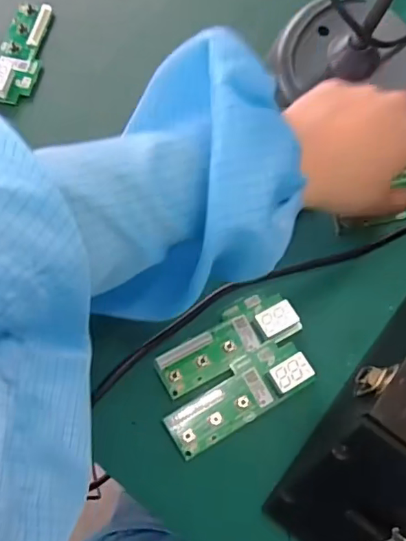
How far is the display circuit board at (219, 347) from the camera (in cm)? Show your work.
Opposite edges: (159, 378), (291, 304)
True size ≈ 10.0 cm
Size in the image = √((291 - 159)² + (378 - 304)²) = 151 px
Focal length ≈ 510 px
Distance from the camera = focal length · true size / size in the image = 510 · 10.0 / 151 = 33.8 cm
